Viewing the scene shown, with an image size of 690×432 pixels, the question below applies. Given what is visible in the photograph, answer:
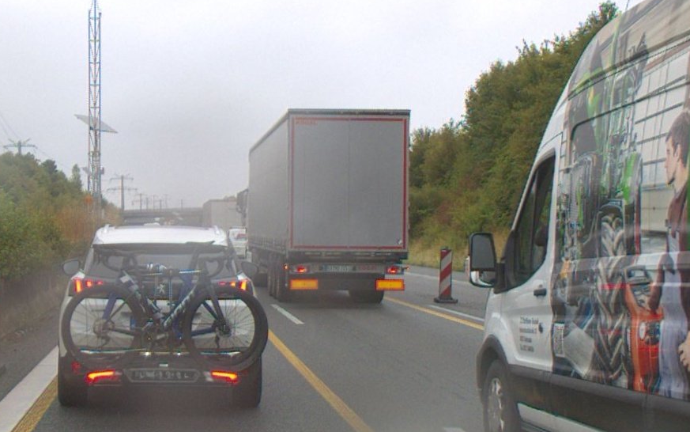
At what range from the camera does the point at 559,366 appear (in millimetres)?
7682

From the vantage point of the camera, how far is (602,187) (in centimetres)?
710

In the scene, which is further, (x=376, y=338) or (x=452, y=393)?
(x=376, y=338)

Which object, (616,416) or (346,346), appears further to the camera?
(346,346)

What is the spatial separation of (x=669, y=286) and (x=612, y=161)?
0.97m

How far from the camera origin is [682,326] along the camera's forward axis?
5.99 metres

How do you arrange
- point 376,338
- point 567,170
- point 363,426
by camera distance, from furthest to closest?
point 376,338 > point 363,426 > point 567,170

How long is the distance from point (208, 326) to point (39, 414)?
1608 mm

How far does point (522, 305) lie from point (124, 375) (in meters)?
3.16

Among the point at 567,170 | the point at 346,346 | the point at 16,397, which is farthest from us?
the point at 346,346

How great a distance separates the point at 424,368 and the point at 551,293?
7.35 m

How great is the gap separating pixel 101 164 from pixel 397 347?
44236 mm

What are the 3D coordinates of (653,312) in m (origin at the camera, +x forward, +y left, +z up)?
(6.32, -1.47, -0.44)

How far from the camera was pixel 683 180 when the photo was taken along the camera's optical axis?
601cm

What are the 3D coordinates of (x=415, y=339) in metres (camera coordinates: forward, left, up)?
(18.87, -1.02, -1.71)

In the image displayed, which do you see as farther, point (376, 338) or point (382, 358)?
point (376, 338)

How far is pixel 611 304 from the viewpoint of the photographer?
6821 mm

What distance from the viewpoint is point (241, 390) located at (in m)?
9.92

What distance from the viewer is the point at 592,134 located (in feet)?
24.1

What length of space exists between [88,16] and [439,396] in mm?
51008

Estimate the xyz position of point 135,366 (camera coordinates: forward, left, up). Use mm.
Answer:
(9755, 1619, -1110)

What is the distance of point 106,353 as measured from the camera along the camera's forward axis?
978 cm

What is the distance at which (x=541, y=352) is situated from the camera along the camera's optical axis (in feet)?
26.8
